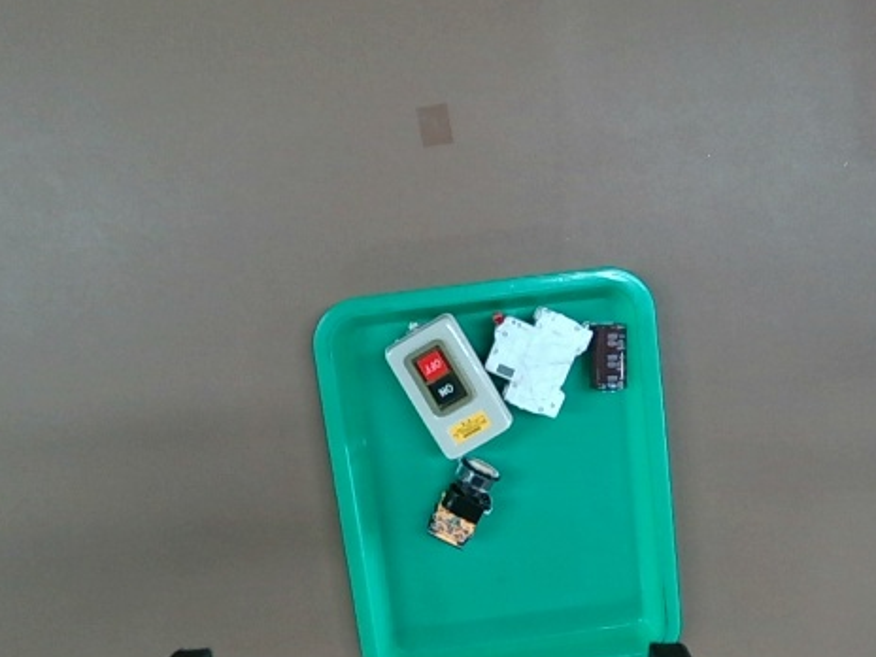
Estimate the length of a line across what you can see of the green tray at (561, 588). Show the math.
Physical span ≈ 26.3 cm
Opposite edges: (339, 503), (667, 462)
Apparent span = √((667 − 339)² + (503 − 462)²) = 331 px
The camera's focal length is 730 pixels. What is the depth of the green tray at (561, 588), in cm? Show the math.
Distance = focal length × physical span / apparent span = 730 × 26.3 / 331 = 58.0 cm
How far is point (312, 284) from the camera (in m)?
0.579
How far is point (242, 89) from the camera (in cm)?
55.5
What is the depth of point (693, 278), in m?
0.587
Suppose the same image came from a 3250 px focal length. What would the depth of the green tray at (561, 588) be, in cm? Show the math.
Distance = focal length × physical span / apparent span = 3250 × 26.3 / 331 = 258.2 cm
